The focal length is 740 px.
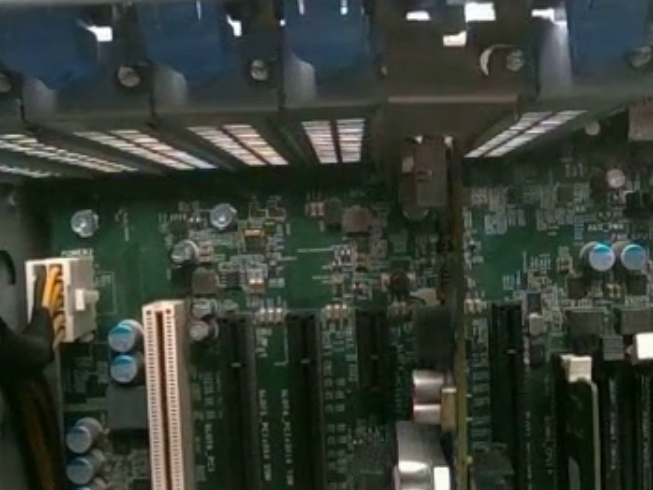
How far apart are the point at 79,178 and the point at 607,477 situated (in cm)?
18.6

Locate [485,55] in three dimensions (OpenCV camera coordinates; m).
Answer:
(0.025, -0.030, 0.116)

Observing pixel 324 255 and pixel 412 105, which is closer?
pixel 412 105

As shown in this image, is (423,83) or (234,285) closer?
(423,83)

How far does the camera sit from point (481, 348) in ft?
0.73

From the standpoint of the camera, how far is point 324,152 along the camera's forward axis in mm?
184

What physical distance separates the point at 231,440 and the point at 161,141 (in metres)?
0.11

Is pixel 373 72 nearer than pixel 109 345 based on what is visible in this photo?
Yes

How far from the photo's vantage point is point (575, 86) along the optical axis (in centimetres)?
11.6

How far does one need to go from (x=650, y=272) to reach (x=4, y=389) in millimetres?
191

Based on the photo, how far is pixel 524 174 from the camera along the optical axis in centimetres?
22.4

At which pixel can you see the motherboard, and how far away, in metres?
(313, 333), 0.219 metres

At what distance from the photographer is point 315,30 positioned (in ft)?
0.35

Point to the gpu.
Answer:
[453, 350]

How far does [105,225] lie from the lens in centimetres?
22.9

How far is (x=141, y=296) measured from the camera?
9.03 inches

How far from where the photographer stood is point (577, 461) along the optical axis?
21.4cm

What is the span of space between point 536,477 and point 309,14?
0.564 ft

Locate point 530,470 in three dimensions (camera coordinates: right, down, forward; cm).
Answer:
(6.3, 7.0, 22.3)
